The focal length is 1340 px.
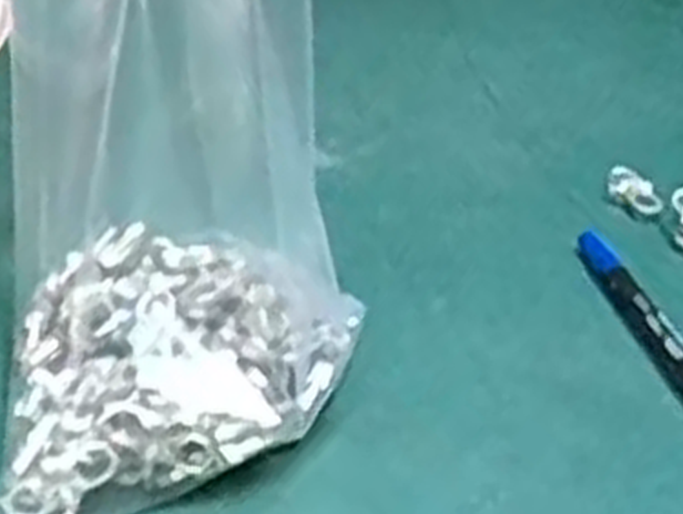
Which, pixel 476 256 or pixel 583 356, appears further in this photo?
pixel 476 256

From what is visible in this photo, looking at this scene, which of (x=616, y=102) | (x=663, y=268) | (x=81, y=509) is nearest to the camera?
(x=81, y=509)

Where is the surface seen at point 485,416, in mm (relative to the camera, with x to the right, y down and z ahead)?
(42, 47, 395)

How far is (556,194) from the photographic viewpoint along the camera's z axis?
1.659 feet

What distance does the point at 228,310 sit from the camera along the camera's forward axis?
1.277 ft

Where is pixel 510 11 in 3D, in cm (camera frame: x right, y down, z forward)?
(8.3, -12.0, 64.5)

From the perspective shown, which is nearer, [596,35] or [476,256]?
[476,256]

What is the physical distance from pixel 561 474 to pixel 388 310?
8.7 cm

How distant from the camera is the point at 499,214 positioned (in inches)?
19.60

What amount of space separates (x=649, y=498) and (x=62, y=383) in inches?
6.42

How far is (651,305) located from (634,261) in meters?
0.028

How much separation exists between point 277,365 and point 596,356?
0.366ft

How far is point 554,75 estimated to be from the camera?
0.591 metres

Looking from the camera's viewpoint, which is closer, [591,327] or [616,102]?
[591,327]

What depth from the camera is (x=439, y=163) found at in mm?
526

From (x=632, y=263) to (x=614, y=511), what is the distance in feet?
0.376

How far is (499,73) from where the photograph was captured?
59.0 cm

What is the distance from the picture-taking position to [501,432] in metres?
0.390

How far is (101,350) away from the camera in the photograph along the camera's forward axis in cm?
37.6

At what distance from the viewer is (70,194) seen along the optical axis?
40.3cm

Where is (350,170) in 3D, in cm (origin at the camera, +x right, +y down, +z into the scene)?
(0.3, -3.3, 51.0)

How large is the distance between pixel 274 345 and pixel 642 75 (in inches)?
11.23

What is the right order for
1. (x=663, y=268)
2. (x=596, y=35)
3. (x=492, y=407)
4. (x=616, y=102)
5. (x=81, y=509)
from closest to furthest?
1. (x=81, y=509)
2. (x=492, y=407)
3. (x=663, y=268)
4. (x=616, y=102)
5. (x=596, y=35)
